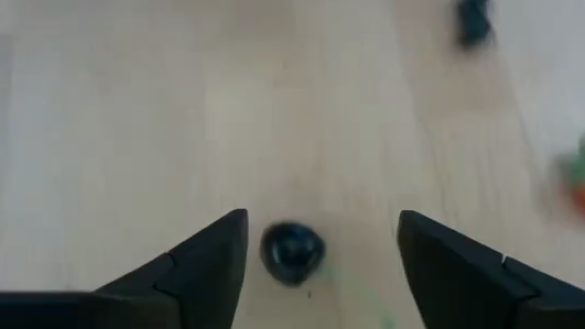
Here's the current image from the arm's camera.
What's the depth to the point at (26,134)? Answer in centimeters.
17.4 cm.
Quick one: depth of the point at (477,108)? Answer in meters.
0.169 m.
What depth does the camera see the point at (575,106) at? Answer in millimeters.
167 mm.
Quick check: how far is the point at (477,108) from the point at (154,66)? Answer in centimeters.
16.0 cm.
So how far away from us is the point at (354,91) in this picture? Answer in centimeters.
17.3 cm.
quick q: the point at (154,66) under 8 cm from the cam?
Nope.
